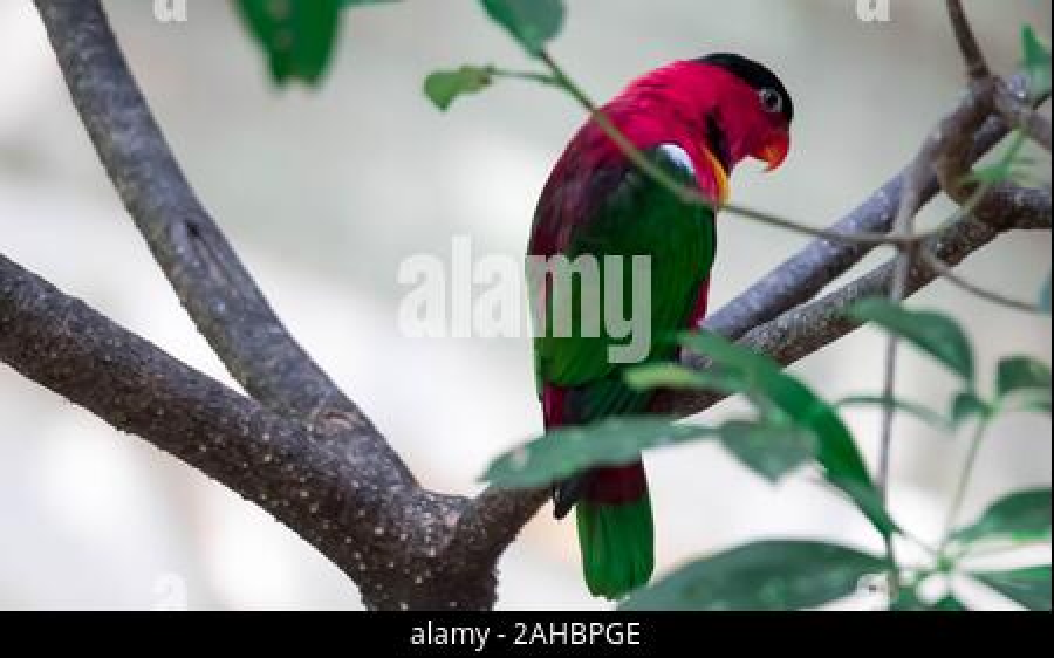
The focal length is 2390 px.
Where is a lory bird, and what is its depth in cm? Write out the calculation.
Pixel: (680, 265)
Edge pixels: (591, 588), (694, 59)
Apparent size = √((694 - 591)² + (588 - 59)²) = 539 px
Physical size ≈ 30.4 cm
Depth = focal length × physical size / apparent size = 2390 × 30.4 / 539 = 134.8 cm
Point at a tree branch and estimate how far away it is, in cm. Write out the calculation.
Pixel: (842, 254)
Edge pixels: (720, 333), (1043, 99)
Apparent size = √((1043 - 720)² + (333 - 99)²) = 399 px
Physical size ≈ 22.5 cm
Depth = focal length × physical size / apparent size = 2390 × 22.5 / 399 = 134.8 cm
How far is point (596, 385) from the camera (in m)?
1.30
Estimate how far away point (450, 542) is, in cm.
128.2
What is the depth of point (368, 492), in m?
1.28
